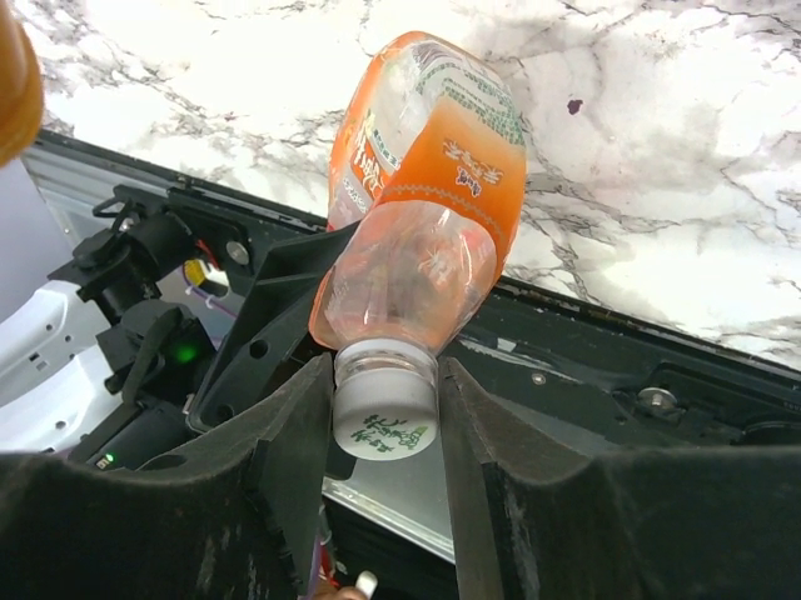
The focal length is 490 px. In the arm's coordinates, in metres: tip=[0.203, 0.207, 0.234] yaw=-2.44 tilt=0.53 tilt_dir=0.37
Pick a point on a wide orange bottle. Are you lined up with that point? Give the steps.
Wide orange bottle: at (423, 256)
Where the gripper would land: (570, 124)
Offset right in the image ≈ -0.002 m
Offset up in the image ≈ 0.020 m (measured parallel to the ground, though from here the point appears below the landing spot)
Image right, in the arm's axes = (cos(yaw), sin(yaw)) = (cos(-2.44), sin(-2.44)) = (-0.764, -0.645)
Image up, in the arm's axes = (-sin(yaw), cos(yaw)) = (0.645, -0.764)
Move = offset right · image right + offset up · image up = -0.002 · (-0.764, -0.645) + 0.020 · (0.645, -0.764) = (0.014, -0.014) m
Target = tip + move = (0.203, 0.207) + (0.014, -0.014) = (0.217, 0.193) m
Distance to move = √(0.014² + (-0.014)²) = 0.01980 m
Lined up (within 0.02 m)? 0.01980 < 0.02, so yes
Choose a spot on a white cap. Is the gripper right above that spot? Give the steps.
White cap: at (384, 406)
Where the gripper would land: (570, 124)
Offset right in the image ≈ 0.011 m (measured parallel to the ground, though from here the point appears left of the landing spot)
Offset up in the image ≈ 0.007 m (measured parallel to the ground, though from here the point appears below the landing spot)
Image right, in the arm's axes = (cos(yaw), sin(yaw)) = (cos(-2.44), sin(-2.44)) = (-0.764, -0.645)
Image up, in the arm's axes = (-sin(yaw), cos(yaw)) = (0.645, -0.764)
Move = offset right · image right + offset up · image up = 0.011 · (-0.764, -0.645) + 0.007 · (0.645, -0.764) = (-0.004, -0.012) m
Target = tip + move = (0.203, 0.207) + (-0.004, -0.012) = (0.199, 0.195) m
Distance to move = √((-0.004)² + (-0.012)²) = 0.013 m
Lined up (within 0.02 m)? 0.013 < 0.02, so yes
